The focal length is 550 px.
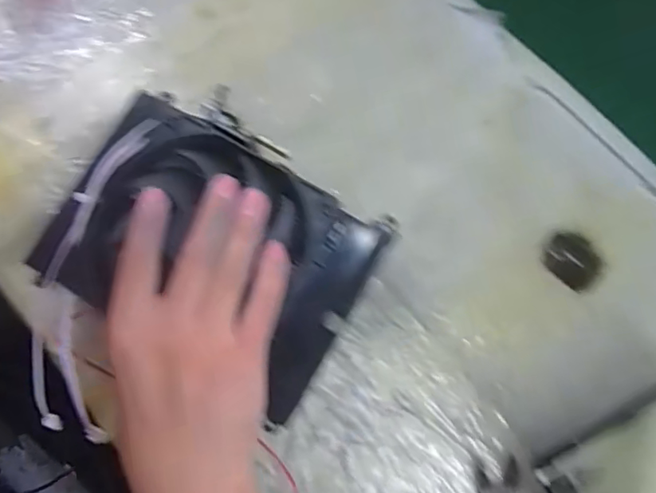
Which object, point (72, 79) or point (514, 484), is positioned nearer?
point (514, 484)

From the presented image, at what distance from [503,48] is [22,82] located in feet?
1.249

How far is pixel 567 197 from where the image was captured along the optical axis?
0.411 metres

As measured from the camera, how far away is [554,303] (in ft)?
1.286

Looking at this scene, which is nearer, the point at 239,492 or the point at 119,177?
the point at 239,492

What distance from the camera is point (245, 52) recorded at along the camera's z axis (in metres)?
0.434

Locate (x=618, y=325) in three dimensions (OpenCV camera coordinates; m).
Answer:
(0.204, 0.055, 0.384)

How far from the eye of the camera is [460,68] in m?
0.431

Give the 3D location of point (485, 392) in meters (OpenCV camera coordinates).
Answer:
(0.107, 0.099, 0.373)

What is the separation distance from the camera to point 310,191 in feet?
1.009

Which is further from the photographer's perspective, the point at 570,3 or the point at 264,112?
the point at 570,3

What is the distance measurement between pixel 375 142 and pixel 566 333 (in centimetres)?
19.5

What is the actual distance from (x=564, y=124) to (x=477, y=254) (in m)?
0.127

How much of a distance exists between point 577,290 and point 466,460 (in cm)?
14.4

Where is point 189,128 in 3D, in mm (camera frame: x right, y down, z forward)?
(-81, -69, 319)

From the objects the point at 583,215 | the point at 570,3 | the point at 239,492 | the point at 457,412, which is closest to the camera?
the point at 239,492

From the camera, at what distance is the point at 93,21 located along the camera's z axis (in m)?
0.444

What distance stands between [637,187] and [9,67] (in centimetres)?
49.1

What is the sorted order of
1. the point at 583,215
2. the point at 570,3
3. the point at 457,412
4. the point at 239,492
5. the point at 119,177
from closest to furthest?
1. the point at 239,492
2. the point at 119,177
3. the point at 457,412
4. the point at 583,215
5. the point at 570,3

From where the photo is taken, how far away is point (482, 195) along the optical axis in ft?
1.348

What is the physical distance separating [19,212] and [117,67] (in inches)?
5.37

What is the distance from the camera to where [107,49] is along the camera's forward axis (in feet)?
1.447

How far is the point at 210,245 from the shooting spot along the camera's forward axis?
294 millimetres
